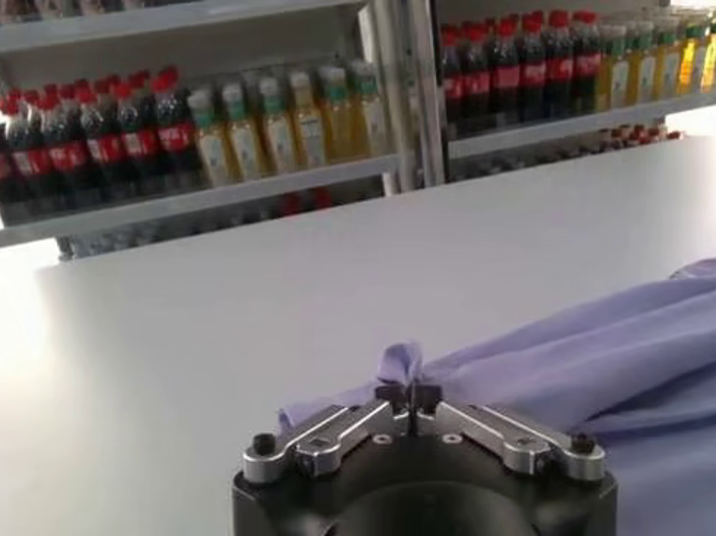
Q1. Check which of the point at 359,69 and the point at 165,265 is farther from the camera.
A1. The point at 359,69

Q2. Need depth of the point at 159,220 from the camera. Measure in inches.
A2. 50.8 in

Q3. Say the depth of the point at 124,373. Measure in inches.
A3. 13.4 in

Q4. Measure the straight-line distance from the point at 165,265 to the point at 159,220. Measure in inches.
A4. 33.8 in

